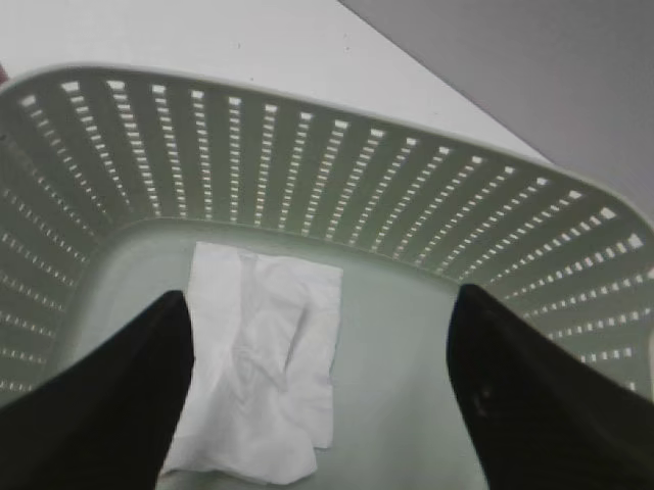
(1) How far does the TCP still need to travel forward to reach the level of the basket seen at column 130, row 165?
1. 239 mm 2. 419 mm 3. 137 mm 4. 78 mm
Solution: 4.
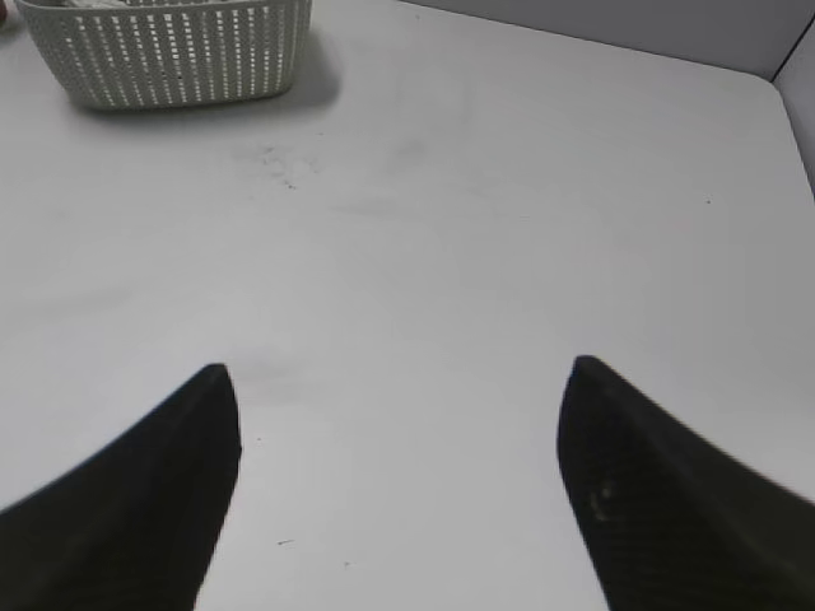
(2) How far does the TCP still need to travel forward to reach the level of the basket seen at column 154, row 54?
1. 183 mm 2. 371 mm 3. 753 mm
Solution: 2.
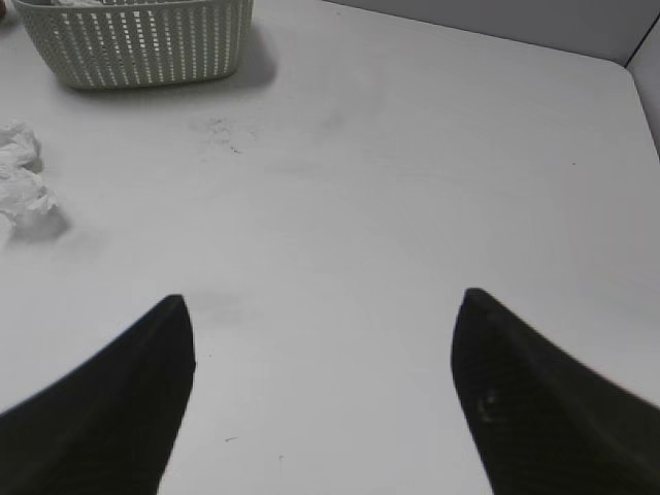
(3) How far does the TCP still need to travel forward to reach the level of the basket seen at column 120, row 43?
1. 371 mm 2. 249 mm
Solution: 1.
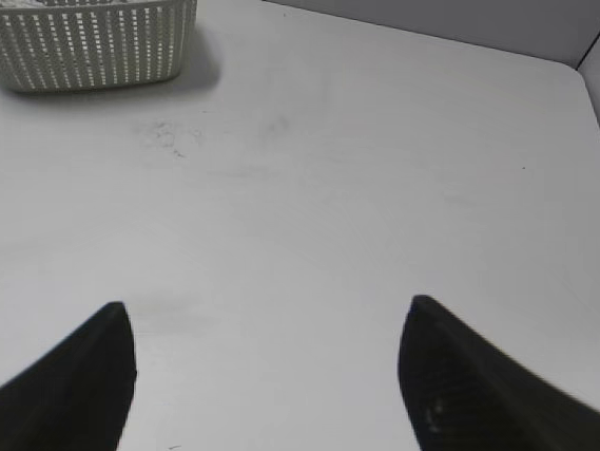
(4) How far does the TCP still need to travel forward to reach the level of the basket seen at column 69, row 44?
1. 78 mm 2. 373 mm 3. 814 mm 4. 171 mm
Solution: 2.
